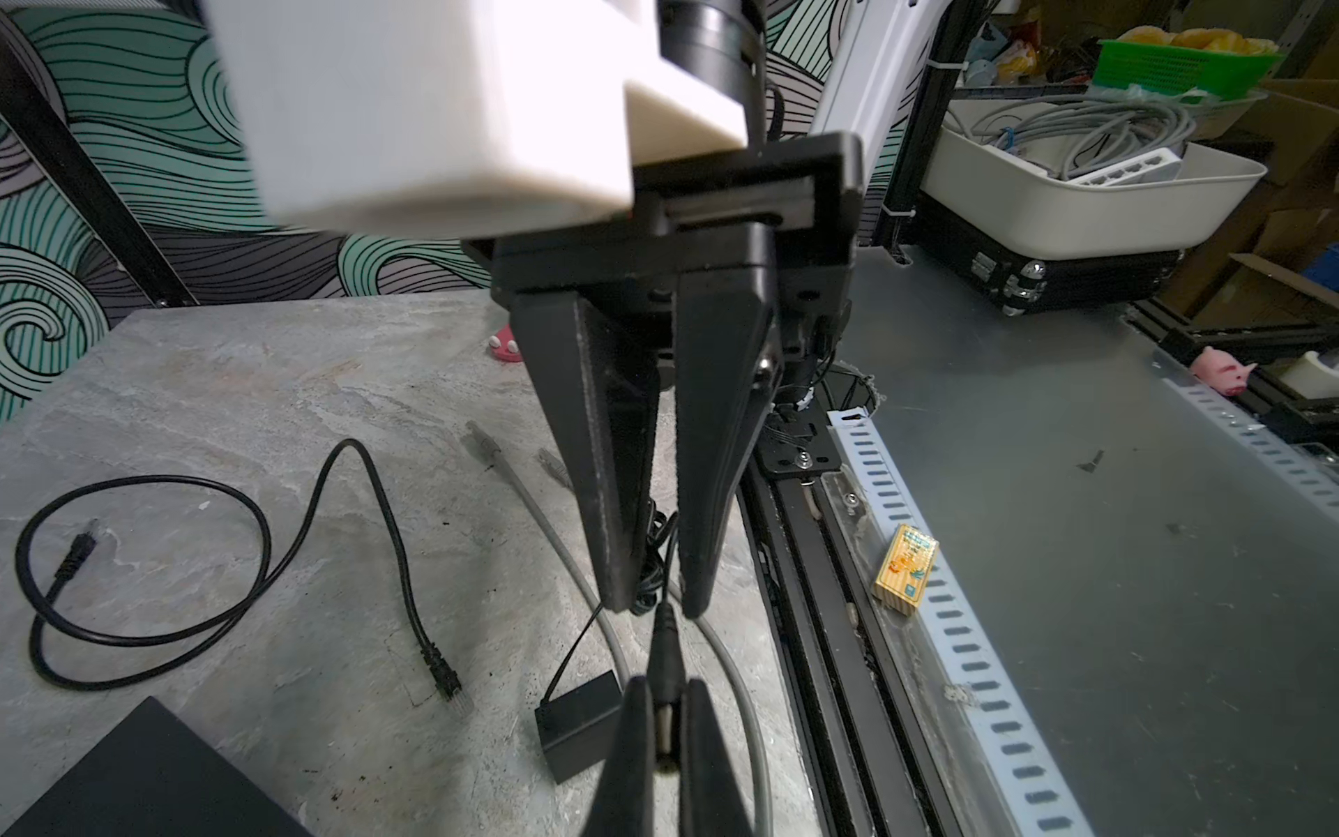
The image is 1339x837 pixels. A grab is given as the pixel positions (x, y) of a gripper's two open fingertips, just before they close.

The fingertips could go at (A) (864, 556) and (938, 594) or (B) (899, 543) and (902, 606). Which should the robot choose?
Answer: A

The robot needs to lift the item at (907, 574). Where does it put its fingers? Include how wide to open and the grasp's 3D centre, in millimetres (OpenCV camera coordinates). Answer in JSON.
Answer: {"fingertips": [[868, 555], [936, 593]], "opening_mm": 50, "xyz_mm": [180, 100, 349]}

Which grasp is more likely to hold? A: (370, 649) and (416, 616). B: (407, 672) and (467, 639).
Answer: B

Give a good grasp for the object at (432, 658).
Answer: [[410, 665], [456, 634]]

